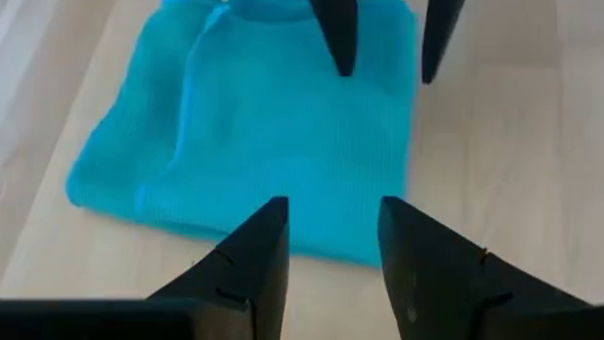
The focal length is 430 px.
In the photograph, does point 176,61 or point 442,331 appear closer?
point 442,331

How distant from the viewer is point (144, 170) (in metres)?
0.232

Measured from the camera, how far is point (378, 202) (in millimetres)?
207

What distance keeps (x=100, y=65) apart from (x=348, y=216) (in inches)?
7.43

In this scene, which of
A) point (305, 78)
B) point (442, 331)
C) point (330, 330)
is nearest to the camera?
point (442, 331)

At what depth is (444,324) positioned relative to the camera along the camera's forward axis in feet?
0.234

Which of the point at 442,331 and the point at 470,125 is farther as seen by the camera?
the point at 470,125

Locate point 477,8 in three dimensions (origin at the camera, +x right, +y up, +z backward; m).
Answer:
(0.101, 0.093, -0.243)

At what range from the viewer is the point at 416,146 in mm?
218

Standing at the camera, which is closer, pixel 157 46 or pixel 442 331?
pixel 442 331

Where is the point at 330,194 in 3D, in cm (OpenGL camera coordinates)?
(1.4, -1.2, -21.2)

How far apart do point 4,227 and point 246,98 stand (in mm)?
155

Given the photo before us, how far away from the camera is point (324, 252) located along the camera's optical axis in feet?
0.663

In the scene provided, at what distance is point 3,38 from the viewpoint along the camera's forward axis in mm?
292

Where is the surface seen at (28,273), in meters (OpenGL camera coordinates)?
(-0.146, -0.055, -0.225)

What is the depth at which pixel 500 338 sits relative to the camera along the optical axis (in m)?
0.056

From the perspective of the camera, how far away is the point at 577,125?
209 mm

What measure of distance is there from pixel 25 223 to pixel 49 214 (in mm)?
15

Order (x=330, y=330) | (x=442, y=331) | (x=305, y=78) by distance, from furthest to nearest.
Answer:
(x=305, y=78) → (x=330, y=330) → (x=442, y=331)

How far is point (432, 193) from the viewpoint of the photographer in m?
0.208

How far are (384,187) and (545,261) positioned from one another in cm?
7.6

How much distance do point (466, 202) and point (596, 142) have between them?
0.228 ft

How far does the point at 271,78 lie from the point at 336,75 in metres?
0.037
